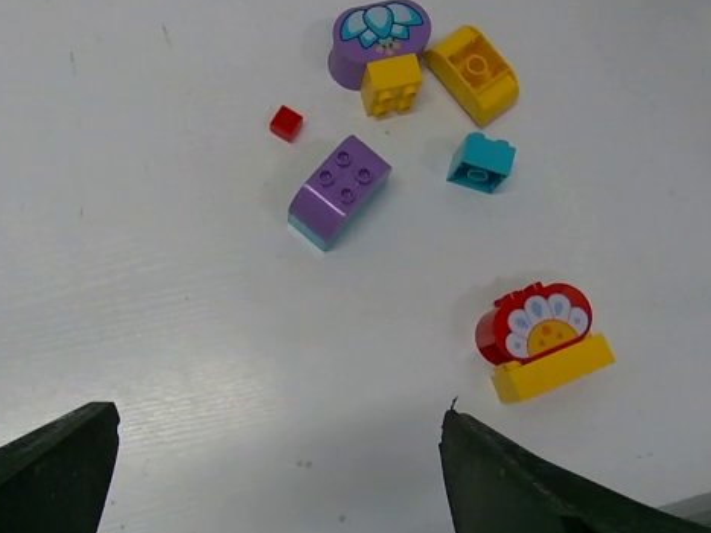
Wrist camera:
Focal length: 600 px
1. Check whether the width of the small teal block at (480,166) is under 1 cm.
No.
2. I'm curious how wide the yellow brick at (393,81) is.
Approximately 3.8 cm.
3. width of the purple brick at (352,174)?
Approximately 3.5 cm.
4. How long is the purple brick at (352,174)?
Approximately 6.3 cm.
